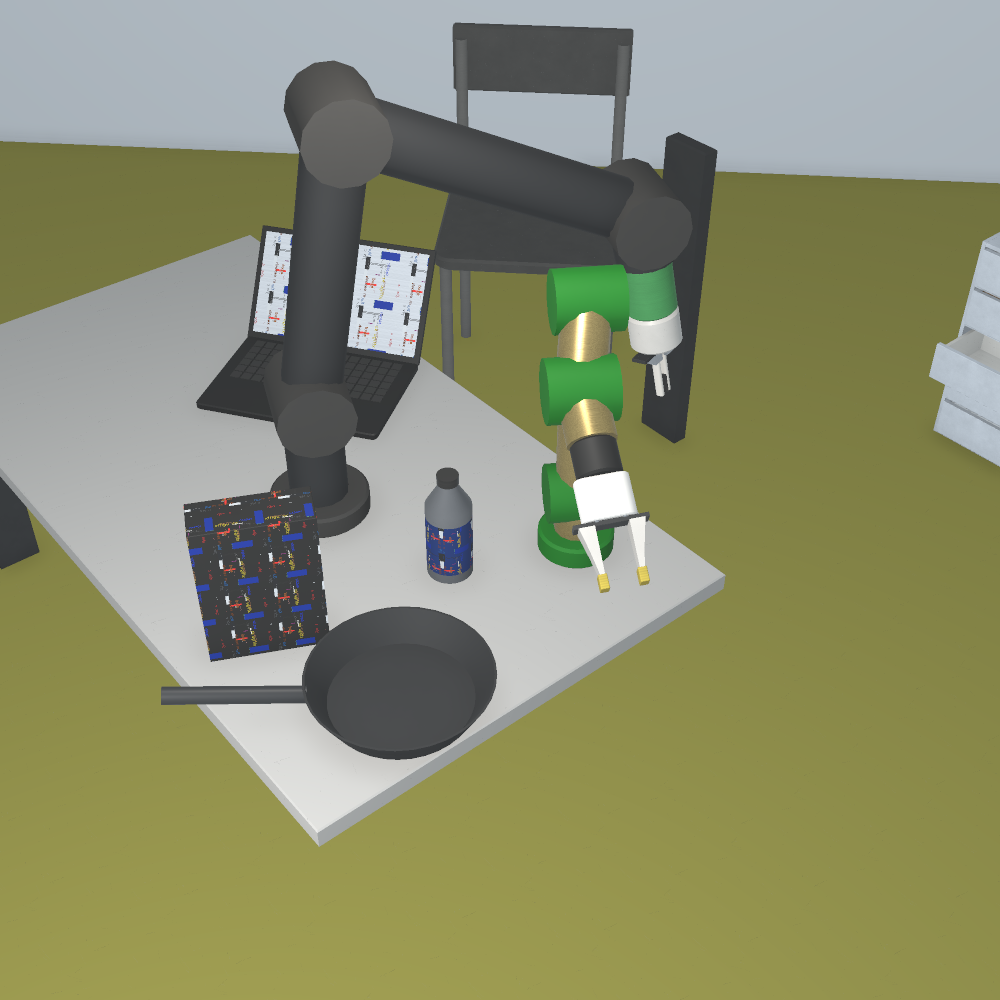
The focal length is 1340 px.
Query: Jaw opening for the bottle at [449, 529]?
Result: ~6 centimetres
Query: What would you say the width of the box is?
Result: ~15 centimetres
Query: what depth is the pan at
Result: ~169 centimetres
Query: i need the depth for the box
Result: ~164 centimetres
